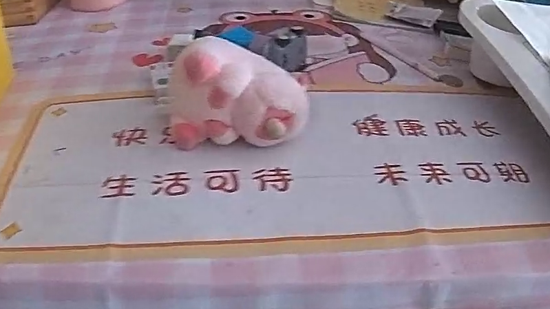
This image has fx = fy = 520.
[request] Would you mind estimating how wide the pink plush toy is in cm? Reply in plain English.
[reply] That'd be about 6.8cm.
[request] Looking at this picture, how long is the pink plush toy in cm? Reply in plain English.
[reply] It's about 9.9cm long.
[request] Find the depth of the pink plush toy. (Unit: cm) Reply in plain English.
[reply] The depth is 34.9cm.
